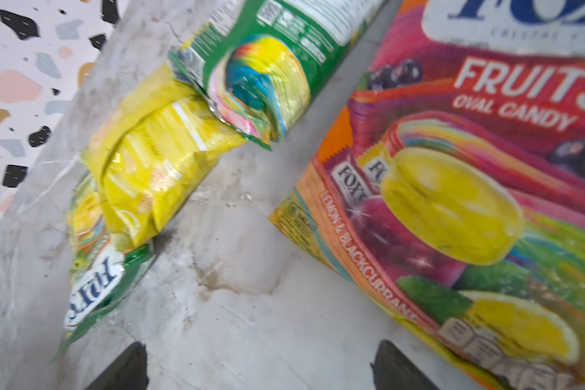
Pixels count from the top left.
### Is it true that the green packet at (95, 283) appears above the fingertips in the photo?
yes

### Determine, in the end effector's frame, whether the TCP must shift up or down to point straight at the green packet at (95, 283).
down

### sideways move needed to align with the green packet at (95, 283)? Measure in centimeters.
left 14.2 centimeters

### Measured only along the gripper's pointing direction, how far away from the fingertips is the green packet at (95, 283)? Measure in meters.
approx. 0.115 meters

